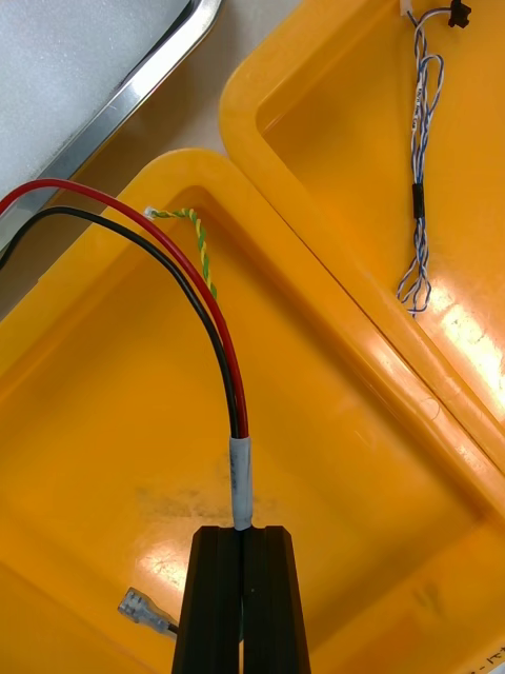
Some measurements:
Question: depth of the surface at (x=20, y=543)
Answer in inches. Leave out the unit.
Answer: 10.9

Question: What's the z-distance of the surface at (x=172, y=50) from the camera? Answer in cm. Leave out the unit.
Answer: 18.5

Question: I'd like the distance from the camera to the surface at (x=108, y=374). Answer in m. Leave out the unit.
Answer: 0.253

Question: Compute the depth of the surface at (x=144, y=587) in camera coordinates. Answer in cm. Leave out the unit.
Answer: 29.3

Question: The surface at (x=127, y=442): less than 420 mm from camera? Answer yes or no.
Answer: yes

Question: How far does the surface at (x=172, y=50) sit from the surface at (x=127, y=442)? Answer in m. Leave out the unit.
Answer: 0.216

